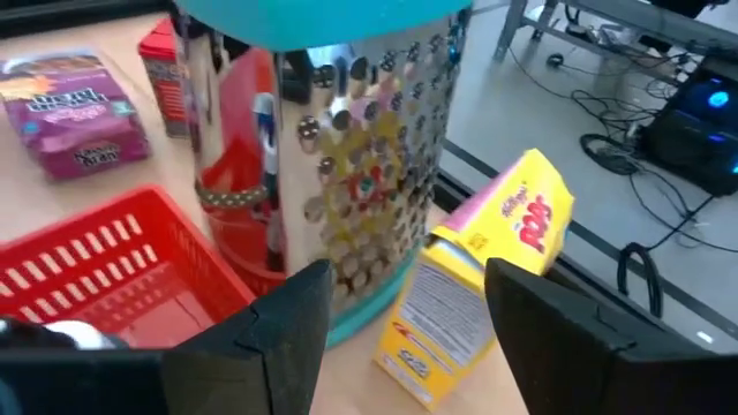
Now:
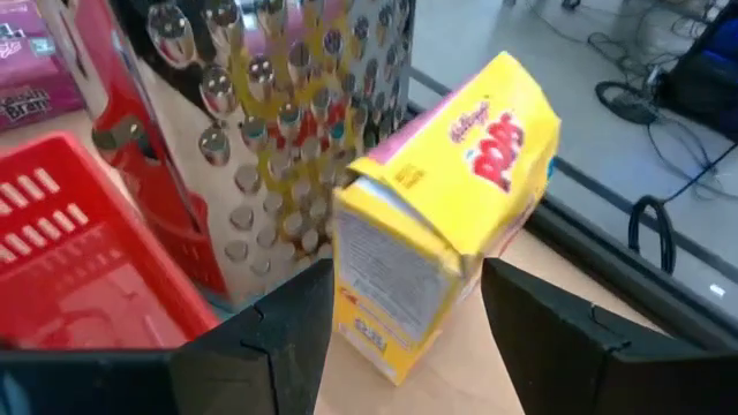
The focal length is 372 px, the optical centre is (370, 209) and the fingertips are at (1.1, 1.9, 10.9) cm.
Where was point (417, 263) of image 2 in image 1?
[476, 303]
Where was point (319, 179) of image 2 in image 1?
[375, 231]
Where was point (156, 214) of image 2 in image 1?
[238, 255]
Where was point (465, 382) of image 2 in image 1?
[487, 407]
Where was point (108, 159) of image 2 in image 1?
[210, 210]
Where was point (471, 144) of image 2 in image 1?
[516, 218]
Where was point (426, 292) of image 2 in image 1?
[479, 326]
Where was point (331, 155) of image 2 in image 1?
[388, 214]
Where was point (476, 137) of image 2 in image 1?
[520, 213]
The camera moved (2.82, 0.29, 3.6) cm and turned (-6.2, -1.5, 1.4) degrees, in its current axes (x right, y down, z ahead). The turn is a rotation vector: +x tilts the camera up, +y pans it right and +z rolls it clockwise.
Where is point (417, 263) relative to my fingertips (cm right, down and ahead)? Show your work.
Match in image 1: (476, 303)
Lens distortion: small
Without the rotation = (476, 303) rotated by (6.2, 1.5, -1.4) degrees = (486, 259)
Parallax in x = 486 - 417 = 69 px
Pixels from centre = 486 - 370 = 116 px
Depth = (focal length * move right - pixels from centre * move ahead) / parallax = (372 * 2.82 - 116 * 3.6) / 69 = (1049.04 - 417.6) / 69 = 631.44 / 69 = 9.2 cm
Right of the camera = (x - centre x) * depth / focal length = (417 - 370) * 9.2 / 372 = 1.2 cm
Down from the camera = (y - centre y) * depth / focal length = (263 - 209) * 9.2 / 372 = 1.3 cm
From the fingertips = (right, down, depth) - fingertips = (1.2, 1.3, 9.2) - (1.1, 1.9, 10.9) = (0.1, -0.6, -1.7) cm
Between the fingers? maybe
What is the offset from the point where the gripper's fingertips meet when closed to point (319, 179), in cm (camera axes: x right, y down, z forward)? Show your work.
Match in image 1: (375, 231)
Lens distortion: small
Without the rotation = (375, 231) rotated by (6.2, 1.5, -1.4) degrees = (385, 190)
Parallax in x = 385 - 319 = 66 px
Pixels from centre = 385 - 370 = 15 px
Depth = (focal length * move right - pixels from centre * move ahead) / parallax = (372 * 2.82 - 15 * 3.6) / 66 = (1049.04 - 54) / 66 = 995.04 / 66 = 15.1 cm
Right of the camera = (x - centre x) * depth / focal length = (319 - 370) * 15.1 / 372 = -2.1 cm
Down from the camera = (y - centre y) * depth / focal length = (179 - 209) * 15.1 / 372 = -1.2 cm
From the fingertips = (right, down, depth) - fingertips = (-2.1, -1.2, 15.1) - (1.1, 1.9, 10.9) = (-3.2, -3.1, 4.2) cm
Between the fingers? no
